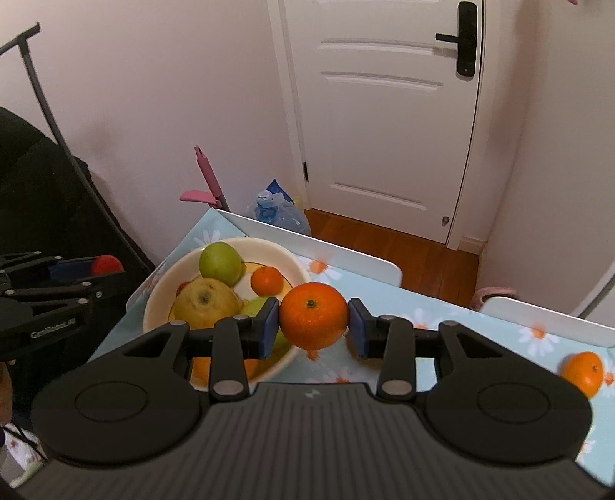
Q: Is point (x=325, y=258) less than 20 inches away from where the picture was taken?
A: yes
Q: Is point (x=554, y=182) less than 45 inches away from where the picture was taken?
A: yes
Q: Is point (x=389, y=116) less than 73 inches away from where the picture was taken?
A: yes
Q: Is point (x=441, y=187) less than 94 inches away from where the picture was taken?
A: yes
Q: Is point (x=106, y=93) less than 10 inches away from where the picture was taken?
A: no
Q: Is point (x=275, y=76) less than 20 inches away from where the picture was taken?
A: no
